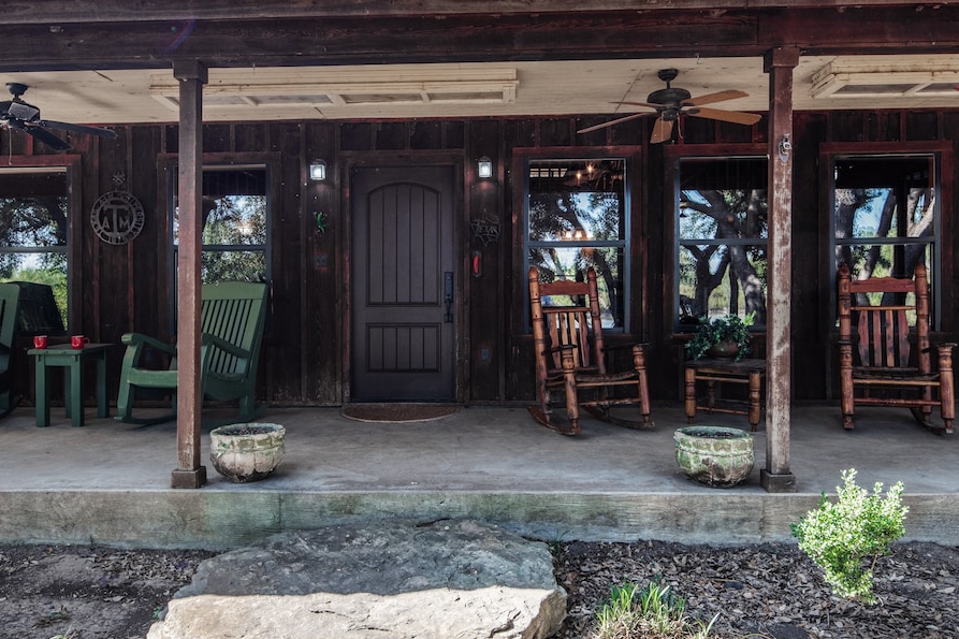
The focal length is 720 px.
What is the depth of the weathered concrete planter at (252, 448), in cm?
332.2
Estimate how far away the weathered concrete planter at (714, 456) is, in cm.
320.3
